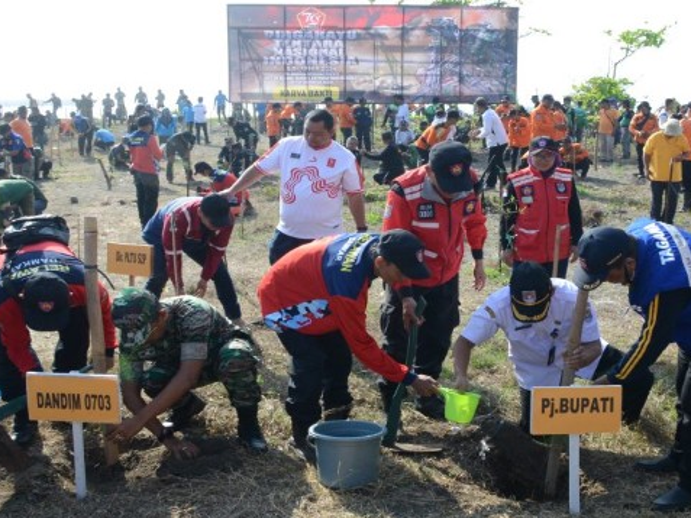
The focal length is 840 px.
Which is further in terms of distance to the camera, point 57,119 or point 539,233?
point 57,119

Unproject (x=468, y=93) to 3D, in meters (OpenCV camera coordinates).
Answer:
(3.87, -5.22, 26.28)

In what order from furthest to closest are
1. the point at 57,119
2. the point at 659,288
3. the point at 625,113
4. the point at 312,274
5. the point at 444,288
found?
the point at 57,119 > the point at 625,113 > the point at 444,288 > the point at 312,274 > the point at 659,288

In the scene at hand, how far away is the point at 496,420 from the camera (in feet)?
15.9

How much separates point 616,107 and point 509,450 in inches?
872

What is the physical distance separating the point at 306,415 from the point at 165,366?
881 millimetres

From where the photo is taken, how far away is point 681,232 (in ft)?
13.3

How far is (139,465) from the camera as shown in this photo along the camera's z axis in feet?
16.2

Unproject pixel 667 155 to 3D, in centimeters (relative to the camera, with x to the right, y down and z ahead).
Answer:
(458, -148, 1179)

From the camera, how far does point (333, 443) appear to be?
4410 millimetres

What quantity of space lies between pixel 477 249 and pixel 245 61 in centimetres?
2174

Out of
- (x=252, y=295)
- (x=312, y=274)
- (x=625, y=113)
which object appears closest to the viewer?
(x=312, y=274)

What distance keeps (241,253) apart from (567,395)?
855 centimetres

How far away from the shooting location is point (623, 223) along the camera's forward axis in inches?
542

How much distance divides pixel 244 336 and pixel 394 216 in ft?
4.20

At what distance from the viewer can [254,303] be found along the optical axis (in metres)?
8.98

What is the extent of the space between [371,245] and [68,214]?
42.8ft

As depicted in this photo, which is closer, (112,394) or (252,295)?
(112,394)

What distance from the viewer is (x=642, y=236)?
3.89m

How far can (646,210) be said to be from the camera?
48.7 feet

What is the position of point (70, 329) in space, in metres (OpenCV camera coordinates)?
(-1.61, 0.41, 5.05)

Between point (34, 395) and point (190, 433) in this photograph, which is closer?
point (34, 395)

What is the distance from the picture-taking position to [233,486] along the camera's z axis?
461 centimetres
